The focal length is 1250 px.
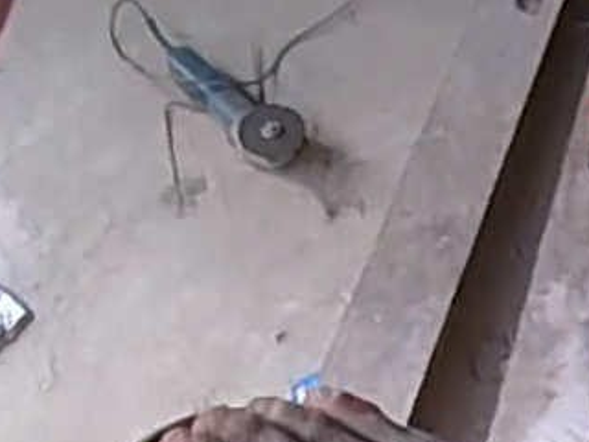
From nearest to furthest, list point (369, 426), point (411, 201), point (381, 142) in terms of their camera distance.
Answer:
point (369, 426) → point (411, 201) → point (381, 142)

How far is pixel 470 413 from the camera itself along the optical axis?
1.598 m

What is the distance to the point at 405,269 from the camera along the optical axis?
5.084 ft

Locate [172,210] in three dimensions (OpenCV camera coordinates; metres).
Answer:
(-0.176, -0.015, 1.809)

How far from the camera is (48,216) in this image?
1.850 meters

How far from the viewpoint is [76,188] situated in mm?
1876

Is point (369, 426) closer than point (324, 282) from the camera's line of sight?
Yes

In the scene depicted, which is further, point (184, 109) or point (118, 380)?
point (184, 109)

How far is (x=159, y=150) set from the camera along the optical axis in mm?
1901

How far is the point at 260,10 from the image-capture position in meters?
1.999

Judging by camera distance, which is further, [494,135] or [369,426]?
[494,135]

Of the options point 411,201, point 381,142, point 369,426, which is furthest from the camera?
point 381,142

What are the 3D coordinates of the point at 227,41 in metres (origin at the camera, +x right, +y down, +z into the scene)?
(-0.107, -0.286, 1.996)

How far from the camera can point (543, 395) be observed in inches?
59.26

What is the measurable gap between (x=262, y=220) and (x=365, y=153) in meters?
0.187

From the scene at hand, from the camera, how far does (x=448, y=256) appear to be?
1566 mm

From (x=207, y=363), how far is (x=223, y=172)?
29.3 centimetres

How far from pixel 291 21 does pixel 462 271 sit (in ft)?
2.048

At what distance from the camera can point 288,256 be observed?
1.734 m

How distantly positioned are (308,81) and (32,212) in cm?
45.7

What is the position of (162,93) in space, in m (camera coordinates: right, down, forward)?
(-0.203, -0.198, 1.943)

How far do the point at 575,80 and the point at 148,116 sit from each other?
25.62 inches

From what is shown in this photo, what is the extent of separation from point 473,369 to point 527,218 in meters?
0.236
